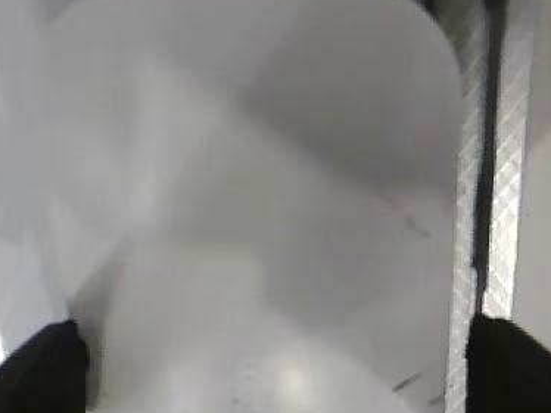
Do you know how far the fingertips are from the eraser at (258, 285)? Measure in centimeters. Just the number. 1.9
